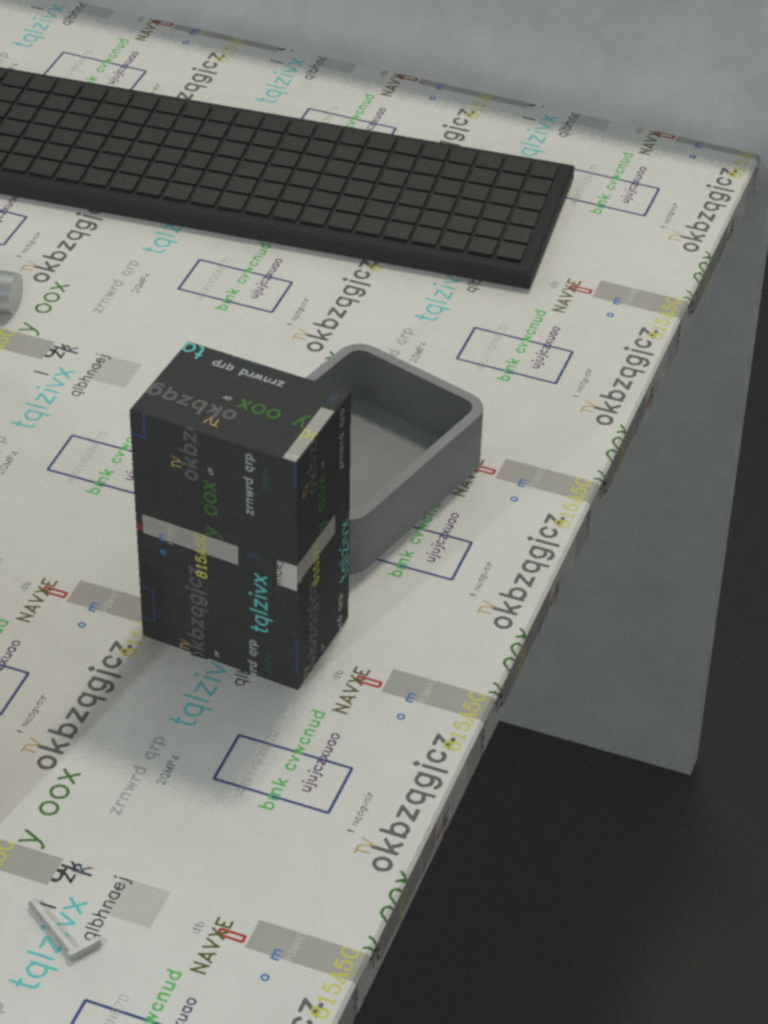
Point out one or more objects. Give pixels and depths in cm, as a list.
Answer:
- box (242, 512): 142.0 cm

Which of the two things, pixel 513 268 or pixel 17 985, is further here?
pixel 513 268

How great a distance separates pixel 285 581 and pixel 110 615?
0.459 feet

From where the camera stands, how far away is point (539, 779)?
2.294m

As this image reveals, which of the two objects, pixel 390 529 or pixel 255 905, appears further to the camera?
pixel 390 529

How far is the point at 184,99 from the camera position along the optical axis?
189.5 centimetres

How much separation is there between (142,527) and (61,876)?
0.642 feet

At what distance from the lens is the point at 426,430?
1.651 m

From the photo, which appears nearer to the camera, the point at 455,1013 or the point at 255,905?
the point at 255,905

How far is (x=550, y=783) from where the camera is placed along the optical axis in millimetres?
2291

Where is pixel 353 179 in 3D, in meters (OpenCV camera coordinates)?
(-0.021, -0.223, 1.825)

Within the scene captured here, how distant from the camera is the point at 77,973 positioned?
134.3 centimetres

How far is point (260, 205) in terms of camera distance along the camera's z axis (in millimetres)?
1798

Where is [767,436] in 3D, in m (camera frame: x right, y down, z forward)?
(0.372, -0.073, 2.632)

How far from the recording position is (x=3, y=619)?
152.8 cm

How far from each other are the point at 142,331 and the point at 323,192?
0.173 meters

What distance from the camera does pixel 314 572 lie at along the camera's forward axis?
4.777ft

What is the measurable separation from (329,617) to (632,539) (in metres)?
0.692
